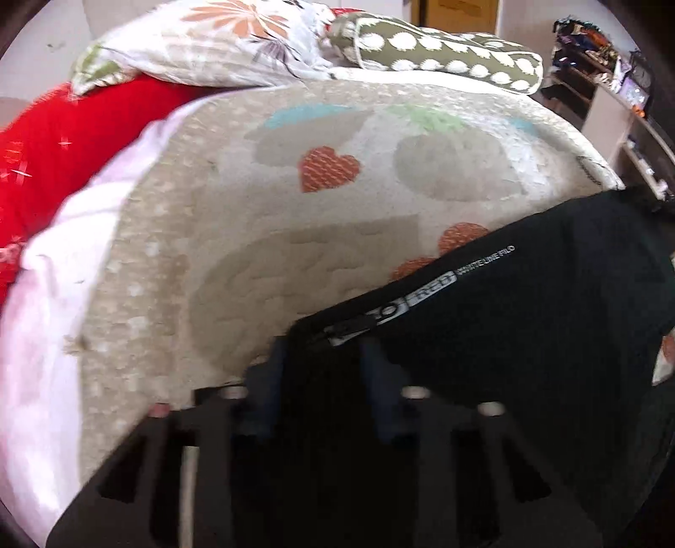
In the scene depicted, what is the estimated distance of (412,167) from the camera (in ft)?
0.603

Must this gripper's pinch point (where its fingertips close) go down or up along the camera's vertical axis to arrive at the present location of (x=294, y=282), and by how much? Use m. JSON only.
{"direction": "up", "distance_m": 0.031}

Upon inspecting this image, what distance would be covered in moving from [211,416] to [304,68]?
419 millimetres

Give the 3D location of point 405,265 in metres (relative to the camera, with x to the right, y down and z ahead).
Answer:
(0.047, -0.006, 0.147)

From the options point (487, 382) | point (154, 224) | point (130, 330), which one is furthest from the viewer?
point (154, 224)

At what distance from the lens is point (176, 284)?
151 millimetres

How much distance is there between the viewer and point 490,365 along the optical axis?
103 millimetres

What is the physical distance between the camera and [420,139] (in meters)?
0.198

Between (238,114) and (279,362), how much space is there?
0.289m

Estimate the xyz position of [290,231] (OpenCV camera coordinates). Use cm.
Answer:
(-2.2, -2.8, 16.3)

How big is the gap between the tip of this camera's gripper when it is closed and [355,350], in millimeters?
19

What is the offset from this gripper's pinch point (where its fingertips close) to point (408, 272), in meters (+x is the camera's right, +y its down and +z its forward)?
(0.048, -0.037, 0.014)

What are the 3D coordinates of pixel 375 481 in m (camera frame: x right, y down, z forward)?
(0.021, 0.083, 0.079)

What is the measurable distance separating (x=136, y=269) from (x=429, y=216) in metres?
0.215

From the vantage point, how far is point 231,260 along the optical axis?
0.513 ft

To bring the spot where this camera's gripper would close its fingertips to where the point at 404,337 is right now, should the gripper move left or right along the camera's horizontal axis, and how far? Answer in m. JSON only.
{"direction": "right", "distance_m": 0.038}

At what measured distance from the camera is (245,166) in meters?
0.194

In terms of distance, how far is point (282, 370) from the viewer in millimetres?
89

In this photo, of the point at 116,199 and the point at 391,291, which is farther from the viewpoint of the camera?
the point at 116,199

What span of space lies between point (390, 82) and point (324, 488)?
0.427 metres

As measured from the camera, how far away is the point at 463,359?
108 millimetres

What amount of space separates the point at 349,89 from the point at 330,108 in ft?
0.248

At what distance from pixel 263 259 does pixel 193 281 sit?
0.049 metres

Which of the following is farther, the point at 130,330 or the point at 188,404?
the point at 130,330

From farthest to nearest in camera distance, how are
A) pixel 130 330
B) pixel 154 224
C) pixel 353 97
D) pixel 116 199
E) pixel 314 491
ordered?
pixel 353 97 > pixel 116 199 > pixel 154 224 > pixel 130 330 > pixel 314 491

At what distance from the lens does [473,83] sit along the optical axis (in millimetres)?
296

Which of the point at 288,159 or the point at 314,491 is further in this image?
the point at 288,159
